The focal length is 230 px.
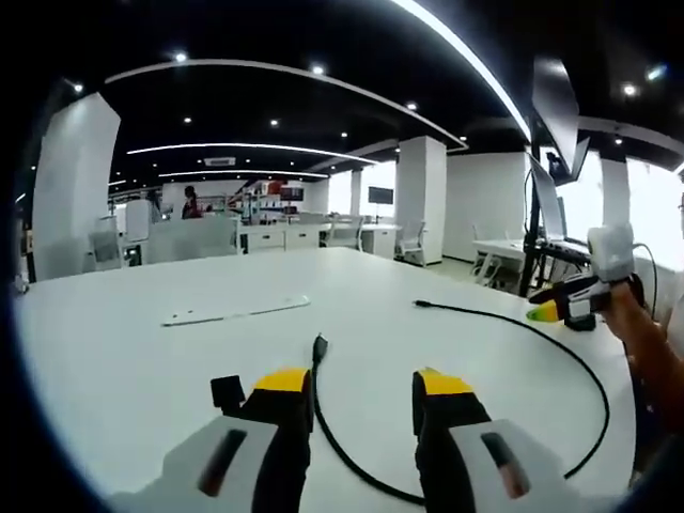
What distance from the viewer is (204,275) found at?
569 mm

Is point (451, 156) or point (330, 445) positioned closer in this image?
point (330, 445)

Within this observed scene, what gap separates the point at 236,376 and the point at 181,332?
15.8 cm

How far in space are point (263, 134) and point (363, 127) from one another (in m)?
2.16

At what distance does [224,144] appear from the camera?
381.2 cm

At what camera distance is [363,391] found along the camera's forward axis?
20.9cm

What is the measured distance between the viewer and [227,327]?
0.31m

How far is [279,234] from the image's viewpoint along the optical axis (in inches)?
89.34

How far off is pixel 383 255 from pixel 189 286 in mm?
2818

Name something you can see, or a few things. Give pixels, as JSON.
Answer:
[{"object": "black charging cable", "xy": [591, 375]}]

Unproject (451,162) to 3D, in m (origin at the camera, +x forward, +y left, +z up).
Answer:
(4.832, -2.319, 2.471)

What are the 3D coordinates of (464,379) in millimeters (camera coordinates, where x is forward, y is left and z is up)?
(217, -125, -136)

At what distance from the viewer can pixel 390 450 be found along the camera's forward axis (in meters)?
0.14

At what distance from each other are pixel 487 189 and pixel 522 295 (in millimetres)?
4525

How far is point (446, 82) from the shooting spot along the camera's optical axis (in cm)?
208.1

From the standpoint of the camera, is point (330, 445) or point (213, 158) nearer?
point (330, 445)

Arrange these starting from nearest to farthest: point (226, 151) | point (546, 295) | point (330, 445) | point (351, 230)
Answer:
point (330, 445) → point (546, 295) → point (351, 230) → point (226, 151)

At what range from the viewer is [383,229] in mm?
3074
